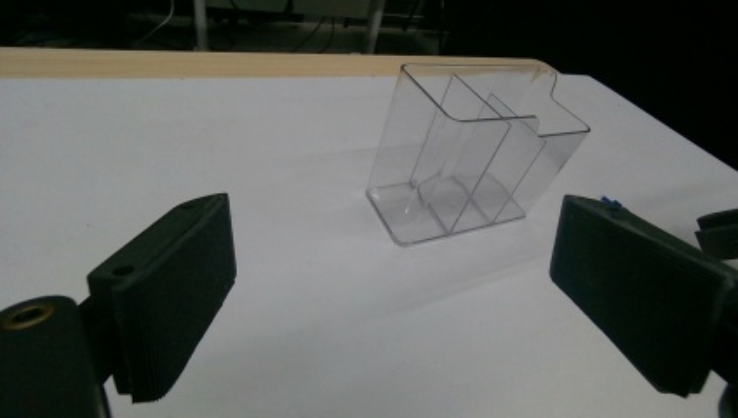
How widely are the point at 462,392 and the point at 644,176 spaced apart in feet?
1.14

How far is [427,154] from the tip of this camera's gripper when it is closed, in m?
0.11

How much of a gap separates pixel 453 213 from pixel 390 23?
2368 millimetres

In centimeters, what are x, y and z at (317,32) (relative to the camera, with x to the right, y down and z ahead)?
(-28.1, -96.1, 204.5)

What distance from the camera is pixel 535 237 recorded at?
0.29 meters

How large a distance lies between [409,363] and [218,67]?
1.199 ft

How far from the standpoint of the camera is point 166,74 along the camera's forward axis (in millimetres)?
376

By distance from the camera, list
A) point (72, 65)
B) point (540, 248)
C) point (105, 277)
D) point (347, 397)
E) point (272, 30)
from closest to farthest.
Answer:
point (105, 277)
point (347, 397)
point (540, 248)
point (72, 65)
point (272, 30)

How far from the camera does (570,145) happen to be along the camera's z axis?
0.829 ft

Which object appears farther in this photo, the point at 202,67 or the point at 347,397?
the point at 202,67

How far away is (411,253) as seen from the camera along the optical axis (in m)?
0.26

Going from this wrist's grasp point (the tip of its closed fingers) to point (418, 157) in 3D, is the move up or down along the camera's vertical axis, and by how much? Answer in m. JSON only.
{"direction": "up", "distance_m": 0.038}

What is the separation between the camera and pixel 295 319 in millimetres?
204

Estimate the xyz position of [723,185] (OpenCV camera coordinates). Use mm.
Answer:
(407, -27, 431)

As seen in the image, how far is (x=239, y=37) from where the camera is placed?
1807mm

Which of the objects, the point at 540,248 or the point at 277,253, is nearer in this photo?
the point at 277,253

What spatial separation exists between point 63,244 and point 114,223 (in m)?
0.03

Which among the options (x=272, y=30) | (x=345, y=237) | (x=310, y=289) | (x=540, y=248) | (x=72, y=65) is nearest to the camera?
(x=310, y=289)

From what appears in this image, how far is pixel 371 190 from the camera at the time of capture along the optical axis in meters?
0.28

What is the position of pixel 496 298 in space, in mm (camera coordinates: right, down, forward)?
(83, 58, 244)

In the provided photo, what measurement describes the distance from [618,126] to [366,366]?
0.47m

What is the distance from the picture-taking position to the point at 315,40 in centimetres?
196.0

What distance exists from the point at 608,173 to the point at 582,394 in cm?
26.4

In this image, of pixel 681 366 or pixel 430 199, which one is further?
pixel 430 199

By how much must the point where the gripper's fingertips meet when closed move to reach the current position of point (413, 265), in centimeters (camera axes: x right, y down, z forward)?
(1.9, 3.0, 13.5)

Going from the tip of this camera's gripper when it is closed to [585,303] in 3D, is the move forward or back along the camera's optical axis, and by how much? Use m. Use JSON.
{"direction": "back", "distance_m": 0.026}

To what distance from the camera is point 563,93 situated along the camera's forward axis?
52.2 cm
